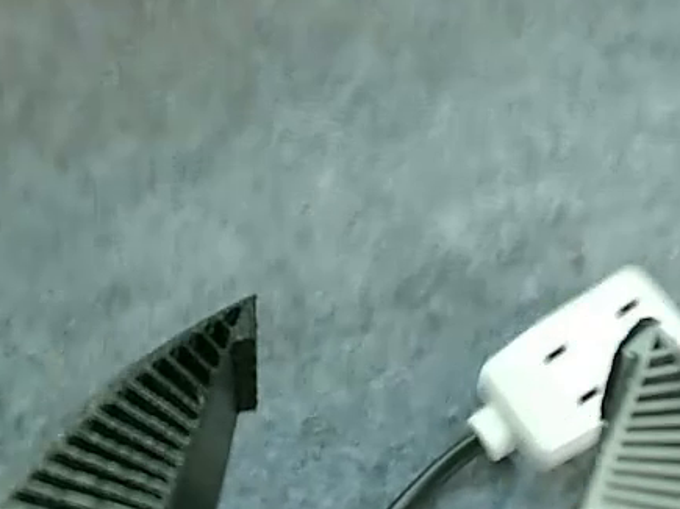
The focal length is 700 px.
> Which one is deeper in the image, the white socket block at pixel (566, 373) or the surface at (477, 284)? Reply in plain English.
I think the surface at (477, 284).
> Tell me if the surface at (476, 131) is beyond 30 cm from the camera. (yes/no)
no
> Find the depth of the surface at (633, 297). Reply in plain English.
I'd estimate 18.4 cm.
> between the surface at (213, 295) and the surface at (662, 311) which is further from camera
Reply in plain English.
It would be the surface at (213, 295).
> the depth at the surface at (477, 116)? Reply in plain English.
The surface at (477, 116) sits about 23.3 cm away.
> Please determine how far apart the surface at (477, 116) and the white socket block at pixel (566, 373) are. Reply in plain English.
It's about 9.3 cm.
